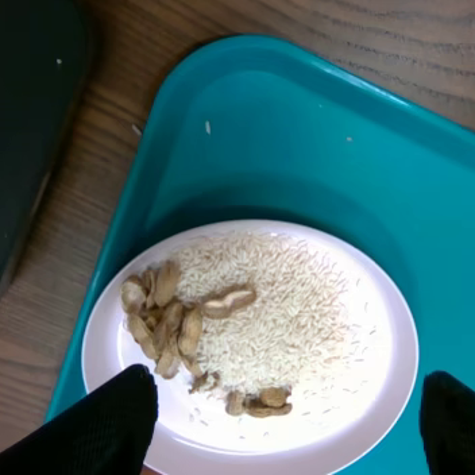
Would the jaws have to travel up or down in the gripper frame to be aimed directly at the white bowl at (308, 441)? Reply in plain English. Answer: For pointing at the white bowl at (308, 441), the required vertical shift in the gripper frame is down.
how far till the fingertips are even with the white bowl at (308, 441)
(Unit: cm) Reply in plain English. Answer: The gripper's remaining advance to be level with the white bowl at (308, 441) is 12.4 cm.
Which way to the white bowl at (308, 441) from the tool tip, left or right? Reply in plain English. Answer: Aligning the TCP with the white bowl at (308, 441) requires a shift to the right.
